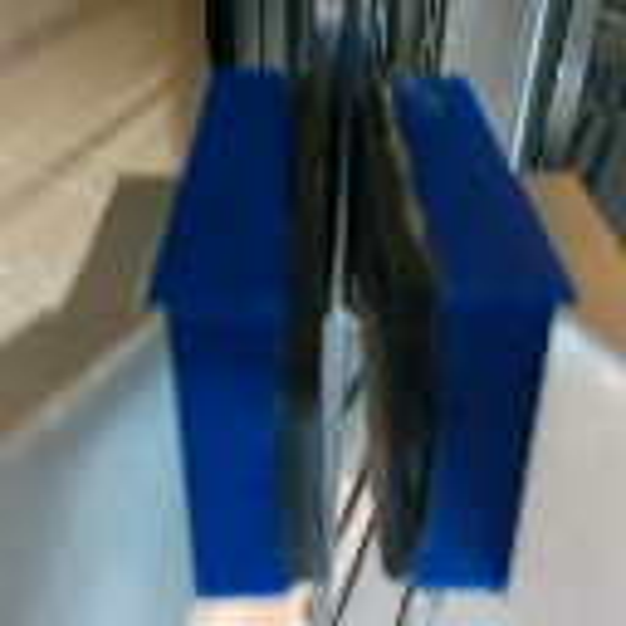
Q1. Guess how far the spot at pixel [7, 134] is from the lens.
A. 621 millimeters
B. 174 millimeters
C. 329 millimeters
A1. B

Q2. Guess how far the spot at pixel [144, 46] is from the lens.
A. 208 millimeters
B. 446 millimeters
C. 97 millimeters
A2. A

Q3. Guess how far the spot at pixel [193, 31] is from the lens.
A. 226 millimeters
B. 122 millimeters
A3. A

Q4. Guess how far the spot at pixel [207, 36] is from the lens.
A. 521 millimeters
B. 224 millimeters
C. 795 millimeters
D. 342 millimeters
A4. B

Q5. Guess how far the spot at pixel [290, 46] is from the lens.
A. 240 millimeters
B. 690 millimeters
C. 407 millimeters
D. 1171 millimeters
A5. A

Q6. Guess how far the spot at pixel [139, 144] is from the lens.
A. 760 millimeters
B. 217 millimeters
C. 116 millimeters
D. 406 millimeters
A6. B

